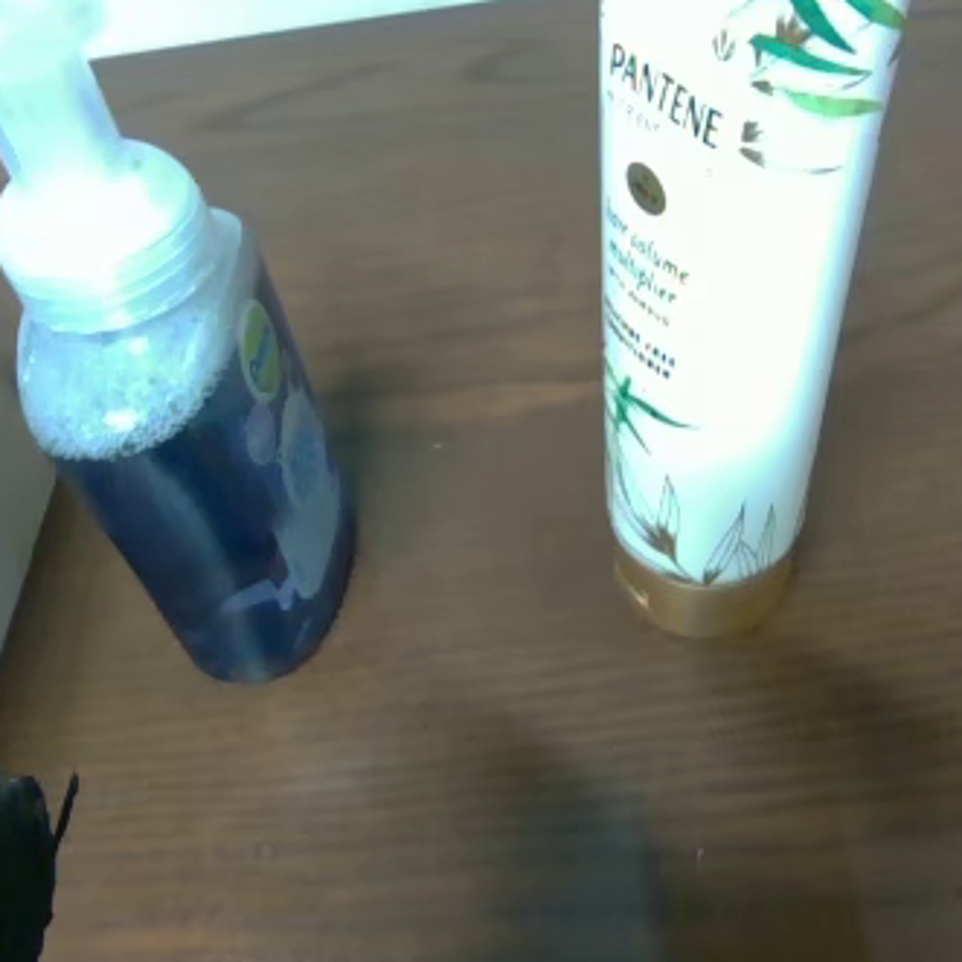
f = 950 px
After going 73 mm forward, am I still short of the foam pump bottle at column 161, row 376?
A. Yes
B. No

A. Yes

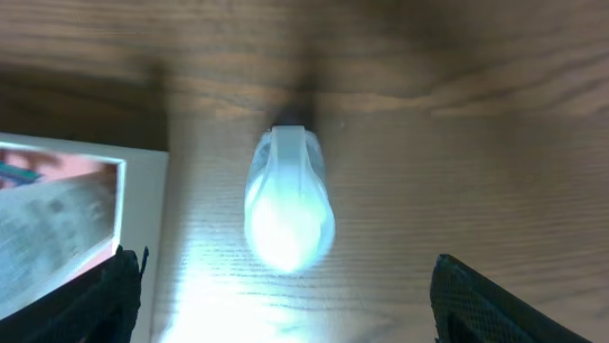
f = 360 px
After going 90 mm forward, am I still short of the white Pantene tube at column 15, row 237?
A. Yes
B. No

B. No

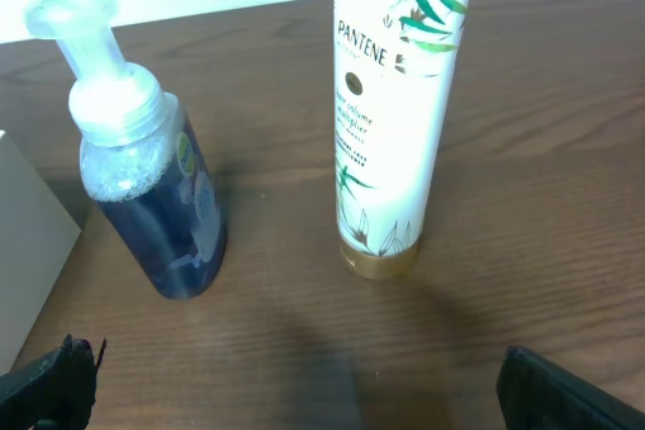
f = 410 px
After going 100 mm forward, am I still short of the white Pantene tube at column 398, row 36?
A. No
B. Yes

A. No

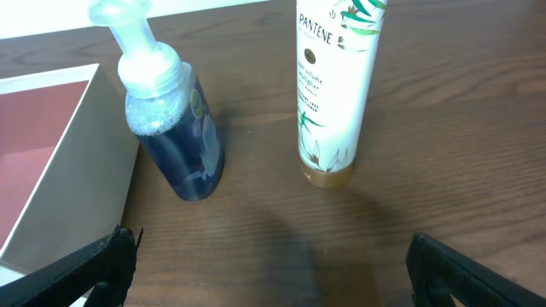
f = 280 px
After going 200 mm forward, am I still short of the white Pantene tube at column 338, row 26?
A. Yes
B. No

B. No

